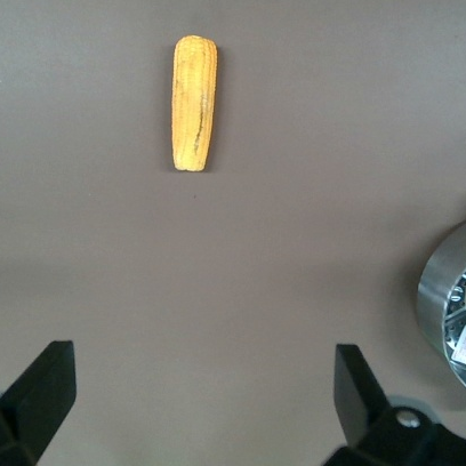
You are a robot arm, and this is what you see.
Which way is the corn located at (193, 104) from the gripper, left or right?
Left.
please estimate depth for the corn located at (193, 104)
50.4 centimetres.
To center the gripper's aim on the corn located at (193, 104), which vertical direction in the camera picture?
Up.
